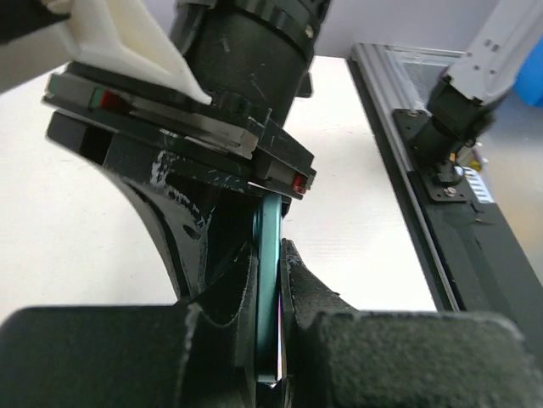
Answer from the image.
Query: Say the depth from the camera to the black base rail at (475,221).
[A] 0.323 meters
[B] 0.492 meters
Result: B
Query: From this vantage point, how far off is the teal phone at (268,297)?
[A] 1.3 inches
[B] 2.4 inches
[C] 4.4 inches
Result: C
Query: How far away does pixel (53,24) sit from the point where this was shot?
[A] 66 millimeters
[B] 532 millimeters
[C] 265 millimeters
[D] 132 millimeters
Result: A
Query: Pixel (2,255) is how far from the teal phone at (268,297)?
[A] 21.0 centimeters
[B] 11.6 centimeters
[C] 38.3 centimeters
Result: C
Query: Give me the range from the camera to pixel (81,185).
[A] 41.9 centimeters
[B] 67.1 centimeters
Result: A
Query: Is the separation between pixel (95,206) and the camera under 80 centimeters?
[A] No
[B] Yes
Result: B
